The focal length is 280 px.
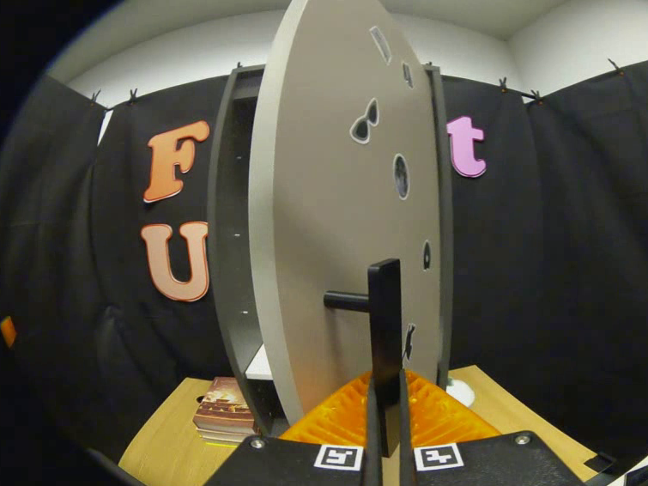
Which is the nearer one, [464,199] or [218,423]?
[218,423]

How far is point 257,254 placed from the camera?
4.46 inches

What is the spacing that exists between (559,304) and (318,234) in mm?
1242

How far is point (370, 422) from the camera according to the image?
0.08 meters

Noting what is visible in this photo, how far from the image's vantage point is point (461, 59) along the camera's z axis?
1070 mm

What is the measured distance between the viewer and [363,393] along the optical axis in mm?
113

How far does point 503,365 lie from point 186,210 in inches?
58.02

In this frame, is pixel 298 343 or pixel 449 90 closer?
pixel 298 343

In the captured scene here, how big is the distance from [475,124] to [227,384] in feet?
4.65

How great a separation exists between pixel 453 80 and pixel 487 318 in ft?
4.05

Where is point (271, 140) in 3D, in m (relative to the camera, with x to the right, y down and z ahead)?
(-0.024, -0.049, 0.110)

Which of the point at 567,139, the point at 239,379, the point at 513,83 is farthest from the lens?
the point at 513,83

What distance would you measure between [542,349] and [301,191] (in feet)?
4.54

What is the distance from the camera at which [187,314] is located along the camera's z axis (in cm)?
83.5

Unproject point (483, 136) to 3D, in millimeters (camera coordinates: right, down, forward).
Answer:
(655, -535, 949)

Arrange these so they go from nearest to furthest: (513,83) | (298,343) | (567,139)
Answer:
(298,343) → (567,139) → (513,83)

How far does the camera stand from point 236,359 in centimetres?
42.5

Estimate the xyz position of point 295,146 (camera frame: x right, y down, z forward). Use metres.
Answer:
(-0.015, -0.051, 0.121)

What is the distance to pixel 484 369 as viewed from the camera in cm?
94.7

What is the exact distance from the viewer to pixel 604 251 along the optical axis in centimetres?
61.1

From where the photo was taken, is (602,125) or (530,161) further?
(530,161)

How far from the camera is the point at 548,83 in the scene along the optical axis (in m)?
0.92

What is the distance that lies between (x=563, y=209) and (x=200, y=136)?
58.38 inches
